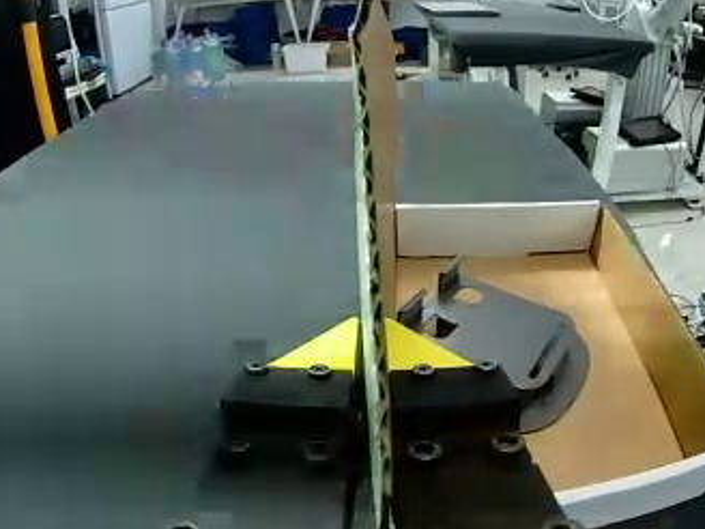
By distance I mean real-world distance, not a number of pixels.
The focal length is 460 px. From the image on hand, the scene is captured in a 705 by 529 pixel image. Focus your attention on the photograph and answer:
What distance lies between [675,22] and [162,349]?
2.038 metres

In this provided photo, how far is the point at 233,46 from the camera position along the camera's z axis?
13.364 feet

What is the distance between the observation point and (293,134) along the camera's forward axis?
1.644ft

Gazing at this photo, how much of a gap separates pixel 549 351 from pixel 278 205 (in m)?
0.246

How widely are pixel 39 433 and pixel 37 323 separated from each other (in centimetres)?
9.4

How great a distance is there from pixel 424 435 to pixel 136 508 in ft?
0.512

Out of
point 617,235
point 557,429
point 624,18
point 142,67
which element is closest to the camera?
point 557,429

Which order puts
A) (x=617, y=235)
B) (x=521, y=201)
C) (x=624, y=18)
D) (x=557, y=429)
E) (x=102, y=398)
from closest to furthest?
(x=557, y=429)
(x=102, y=398)
(x=617, y=235)
(x=521, y=201)
(x=624, y=18)

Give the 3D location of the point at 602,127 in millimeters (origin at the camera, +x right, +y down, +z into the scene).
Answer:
(884, -442, 1372)

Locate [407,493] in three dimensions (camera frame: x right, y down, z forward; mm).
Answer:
(8, 38, 67)

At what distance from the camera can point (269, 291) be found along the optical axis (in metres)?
0.285

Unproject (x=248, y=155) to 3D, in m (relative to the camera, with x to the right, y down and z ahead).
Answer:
(-0.110, -0.111, 0.458)

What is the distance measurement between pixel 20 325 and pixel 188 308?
127mm

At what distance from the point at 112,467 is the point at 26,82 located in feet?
3.376

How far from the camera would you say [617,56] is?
1134 mm

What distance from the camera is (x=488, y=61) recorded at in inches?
46.74

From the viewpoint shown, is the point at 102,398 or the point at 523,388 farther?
the point at 102,398

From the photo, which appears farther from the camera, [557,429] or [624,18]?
[624,18]

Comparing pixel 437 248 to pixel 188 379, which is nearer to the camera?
pixel 188 379

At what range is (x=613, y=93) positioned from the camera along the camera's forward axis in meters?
1.265

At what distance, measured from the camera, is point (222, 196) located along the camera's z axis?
1.270ft

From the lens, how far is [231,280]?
0.294 metres

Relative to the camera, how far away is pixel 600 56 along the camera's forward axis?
1.139 m
